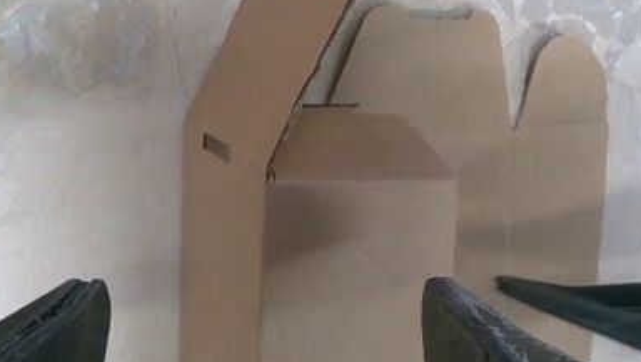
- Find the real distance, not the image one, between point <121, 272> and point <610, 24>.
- 228 millimetres
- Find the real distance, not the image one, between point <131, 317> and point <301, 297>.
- 105 millimetres
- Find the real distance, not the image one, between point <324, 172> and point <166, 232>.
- 101 millimetres
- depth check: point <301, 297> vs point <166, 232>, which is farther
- Point <166, 232>
